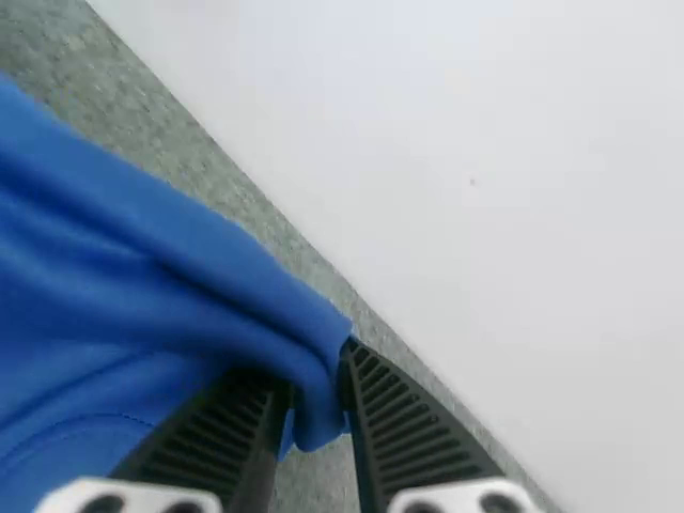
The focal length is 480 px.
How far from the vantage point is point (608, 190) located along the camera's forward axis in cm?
28.0

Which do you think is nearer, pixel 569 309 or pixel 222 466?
pixel 222 466

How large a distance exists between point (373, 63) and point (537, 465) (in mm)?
409

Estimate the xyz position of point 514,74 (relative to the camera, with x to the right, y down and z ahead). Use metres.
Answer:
(0.086, -0.097, 0.257)

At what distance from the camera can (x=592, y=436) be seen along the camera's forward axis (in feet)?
1.390

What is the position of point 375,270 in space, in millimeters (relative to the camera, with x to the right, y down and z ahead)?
(18, 11, 376)

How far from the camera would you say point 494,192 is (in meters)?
0.304

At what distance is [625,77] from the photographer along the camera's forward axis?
0.244 meters

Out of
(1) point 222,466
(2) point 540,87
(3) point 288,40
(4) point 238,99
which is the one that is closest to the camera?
(1) point 222,466

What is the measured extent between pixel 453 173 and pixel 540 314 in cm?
13.0

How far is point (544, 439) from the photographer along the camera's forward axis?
1.468 ft

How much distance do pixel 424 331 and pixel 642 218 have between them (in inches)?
7.21

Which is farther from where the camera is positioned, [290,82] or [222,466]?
[290,82]

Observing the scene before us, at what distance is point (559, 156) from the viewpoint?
0.908 feet

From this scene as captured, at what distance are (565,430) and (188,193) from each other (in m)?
0.373

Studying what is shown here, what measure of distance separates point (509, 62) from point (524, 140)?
45 millimetres

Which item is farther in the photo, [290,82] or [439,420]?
[290,82]

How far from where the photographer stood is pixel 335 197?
0.343m

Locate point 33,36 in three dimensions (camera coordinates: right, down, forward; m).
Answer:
(-0.176, -0.122, 0.265)

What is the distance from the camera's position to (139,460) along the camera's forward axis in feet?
0.261

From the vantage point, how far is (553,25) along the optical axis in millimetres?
237

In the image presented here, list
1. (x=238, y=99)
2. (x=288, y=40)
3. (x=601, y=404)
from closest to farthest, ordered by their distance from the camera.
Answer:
(x=288, y=40), (x=238, y=99), (x=601, y=404)

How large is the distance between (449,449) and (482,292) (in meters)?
0.281
